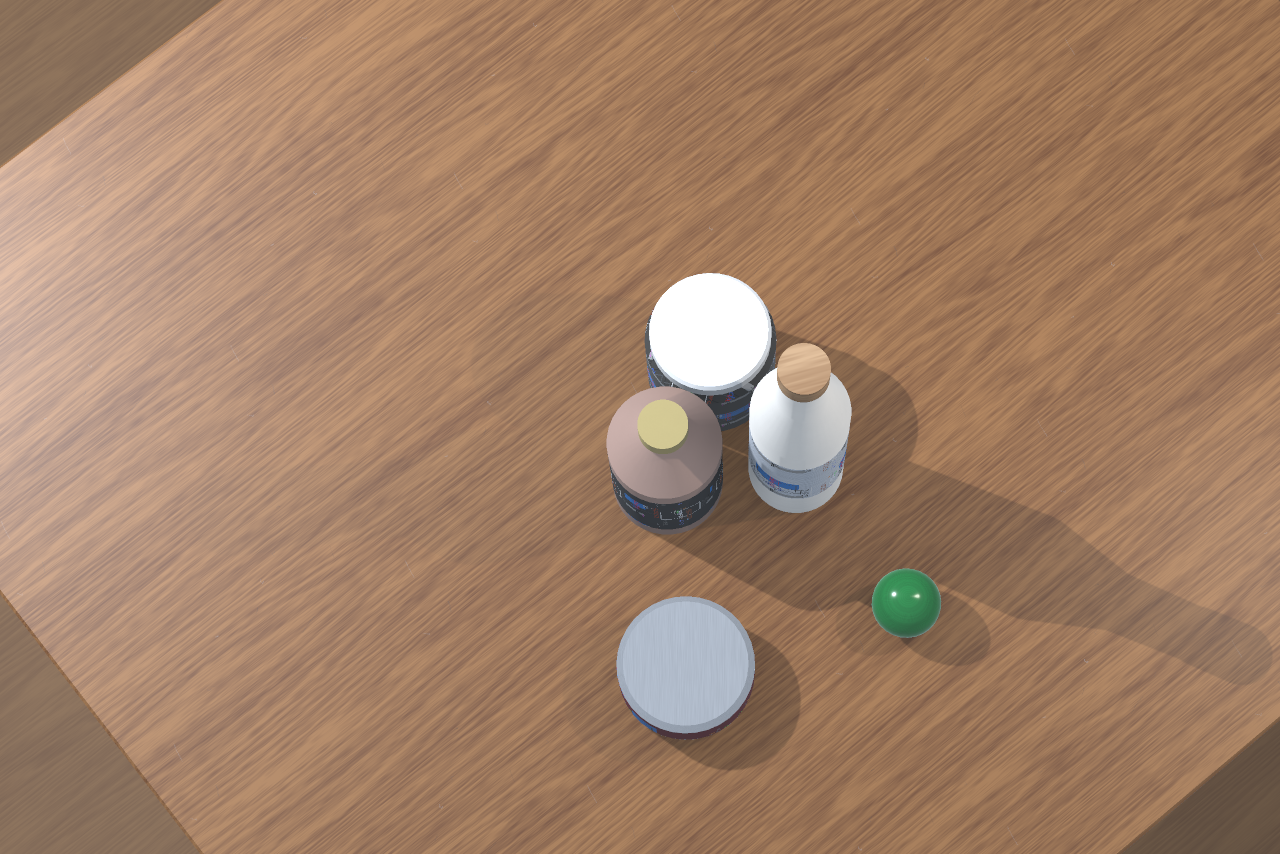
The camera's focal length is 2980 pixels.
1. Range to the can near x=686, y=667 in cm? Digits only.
182
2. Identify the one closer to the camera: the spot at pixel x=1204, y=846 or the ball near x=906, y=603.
ball near x=906, y=603
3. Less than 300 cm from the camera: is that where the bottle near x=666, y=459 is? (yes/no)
Yes.
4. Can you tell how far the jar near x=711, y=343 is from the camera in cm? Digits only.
181
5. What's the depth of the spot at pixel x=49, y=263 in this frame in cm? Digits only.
194
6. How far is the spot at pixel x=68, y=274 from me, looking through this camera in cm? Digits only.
193
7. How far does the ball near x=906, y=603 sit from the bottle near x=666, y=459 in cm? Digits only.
18
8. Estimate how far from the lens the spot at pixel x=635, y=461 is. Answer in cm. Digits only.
177
